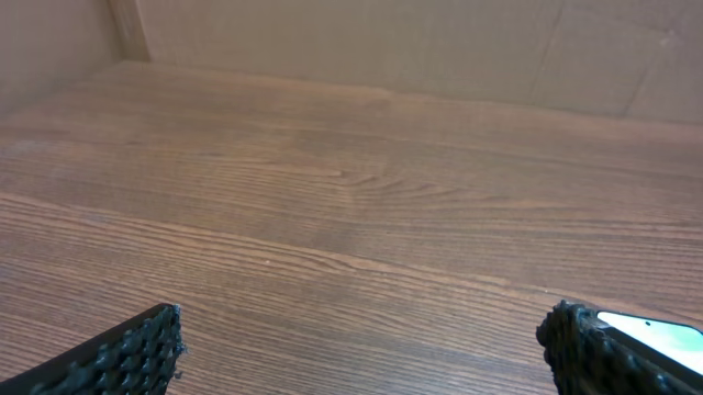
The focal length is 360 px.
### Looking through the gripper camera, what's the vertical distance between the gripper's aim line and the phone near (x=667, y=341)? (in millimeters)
129mm down

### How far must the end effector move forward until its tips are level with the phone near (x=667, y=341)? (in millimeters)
109mm

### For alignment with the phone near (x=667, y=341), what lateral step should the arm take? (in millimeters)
223mm to the right

